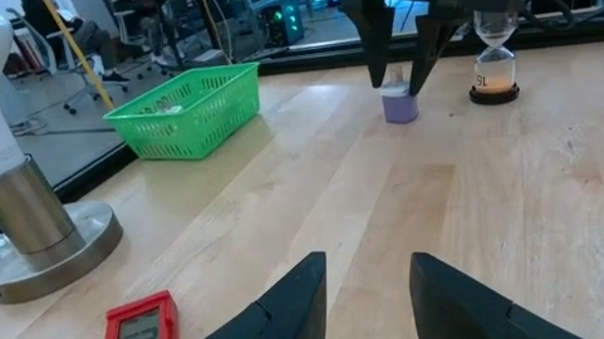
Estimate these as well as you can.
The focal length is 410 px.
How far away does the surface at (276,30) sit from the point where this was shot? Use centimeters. 460.2 centimeters
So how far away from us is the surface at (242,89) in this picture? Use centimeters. 47.9 centimeters
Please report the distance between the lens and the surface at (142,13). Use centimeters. 411.6 centimeters
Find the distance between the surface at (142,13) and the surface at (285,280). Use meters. 4.573 meters
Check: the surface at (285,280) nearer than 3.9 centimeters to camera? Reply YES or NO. NO
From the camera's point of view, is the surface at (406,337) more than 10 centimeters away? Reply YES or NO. YES
